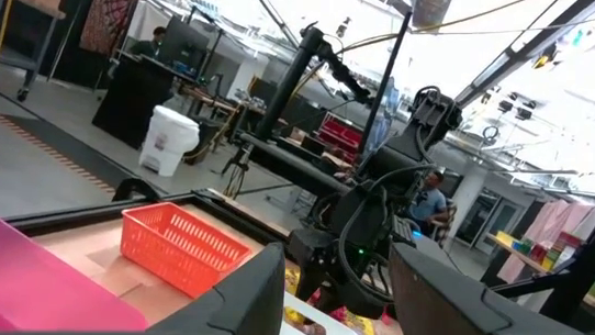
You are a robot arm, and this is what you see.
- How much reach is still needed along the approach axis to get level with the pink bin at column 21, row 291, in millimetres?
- Around 147 millimetres forward.
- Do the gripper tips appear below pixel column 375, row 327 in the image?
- No.
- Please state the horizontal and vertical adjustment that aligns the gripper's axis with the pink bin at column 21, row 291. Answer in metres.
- It's 0.245 metres left and 0.118 metres down.
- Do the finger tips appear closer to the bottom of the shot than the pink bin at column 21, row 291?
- No.
